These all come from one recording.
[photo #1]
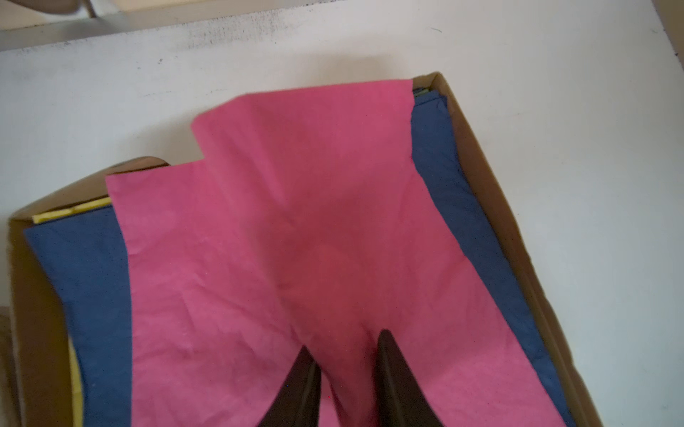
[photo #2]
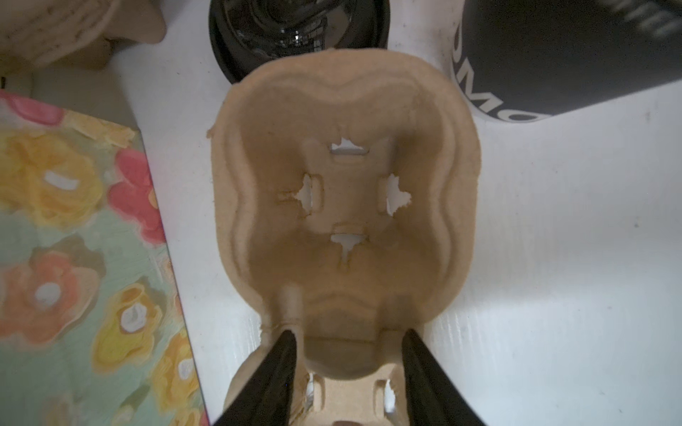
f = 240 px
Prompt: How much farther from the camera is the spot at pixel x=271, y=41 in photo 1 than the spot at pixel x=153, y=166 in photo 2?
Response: 43 millimeters

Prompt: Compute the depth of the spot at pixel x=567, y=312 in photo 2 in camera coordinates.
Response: 132 millimeters

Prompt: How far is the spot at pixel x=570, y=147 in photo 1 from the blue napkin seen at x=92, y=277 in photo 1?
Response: 304 millimeters

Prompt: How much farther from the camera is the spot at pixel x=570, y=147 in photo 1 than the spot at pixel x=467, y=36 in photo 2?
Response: 91 millimeters

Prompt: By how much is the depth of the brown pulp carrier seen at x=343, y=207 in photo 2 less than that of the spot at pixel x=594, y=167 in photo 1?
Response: 61 millimeters

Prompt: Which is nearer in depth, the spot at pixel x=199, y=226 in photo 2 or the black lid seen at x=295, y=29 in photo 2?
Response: the black lid seen at x=295, y=29 in photo 2

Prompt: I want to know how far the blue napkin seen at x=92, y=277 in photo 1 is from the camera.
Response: 103 millimeters

